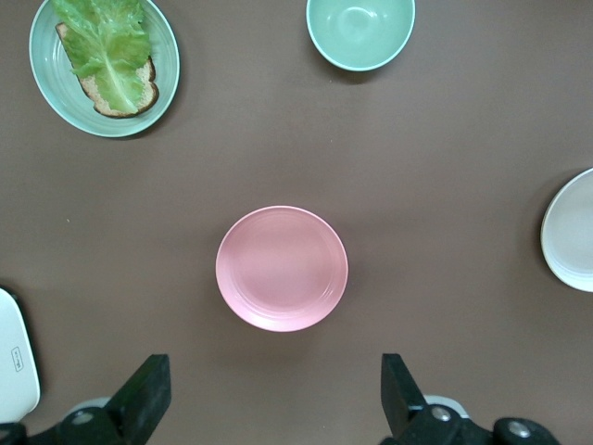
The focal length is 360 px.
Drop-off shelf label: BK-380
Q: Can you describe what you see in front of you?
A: I see a brownish-grey surface with a pink plate near the middle and a green bowl at the top. A green plate at the upper left holds a slice of bread topped with lettuce, and a white dish is partly visible on the right. Part of a white object shows at the left edge, and my dark gripper fingers are at the bottom.
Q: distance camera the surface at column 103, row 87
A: Around 47.3 cm
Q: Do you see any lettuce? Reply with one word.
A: Yes
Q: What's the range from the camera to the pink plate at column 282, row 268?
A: Around 56.0 cm
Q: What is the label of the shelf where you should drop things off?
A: The drop-off shelf label is BK-380.
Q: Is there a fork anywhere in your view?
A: No, there isn't.
